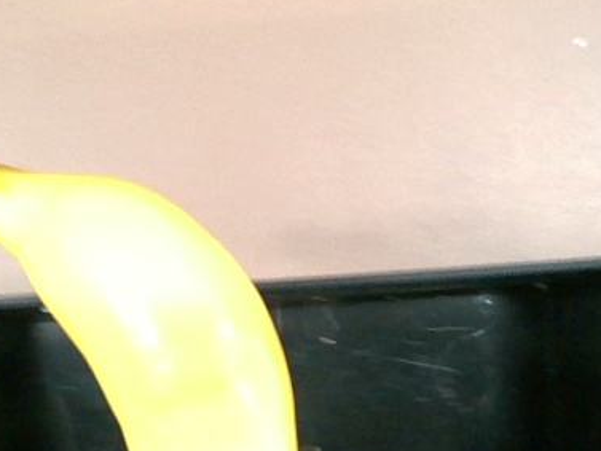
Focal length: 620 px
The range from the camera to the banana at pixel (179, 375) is 11.3 cm.
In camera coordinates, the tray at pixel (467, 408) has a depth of 32.5 cm.
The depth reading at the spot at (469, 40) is 34.0 cm.
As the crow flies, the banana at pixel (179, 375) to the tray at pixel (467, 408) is 24.9 cm.
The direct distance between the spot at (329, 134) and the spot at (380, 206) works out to 4.7 cm.
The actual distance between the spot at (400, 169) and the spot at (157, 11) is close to 15.5 cm.
